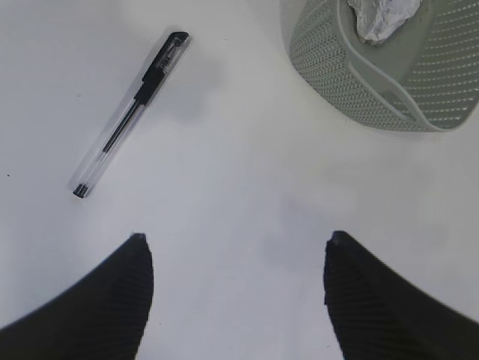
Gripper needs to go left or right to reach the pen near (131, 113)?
Relative to the gripper, the pen near (131, 113) is on the left.
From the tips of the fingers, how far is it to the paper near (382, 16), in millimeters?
The paper near (382, 16) lies roughly 307 millimeters from the fingertips.
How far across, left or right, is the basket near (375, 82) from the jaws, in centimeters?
The lateral offset of the basket near (375, 82) from the gripper fingertips is 10.1 centimeters right.
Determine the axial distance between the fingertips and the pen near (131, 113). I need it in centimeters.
The approach-axis offset between the TCP and the pen near (131, 113) is 17.6 centimeters.
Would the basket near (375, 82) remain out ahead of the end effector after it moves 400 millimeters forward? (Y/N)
N.
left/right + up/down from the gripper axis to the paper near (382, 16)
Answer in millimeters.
The sideways and vertical offset from the gripper's axis to the paper near (382, 16) is 140 millimeters right and 57 millimeters up.
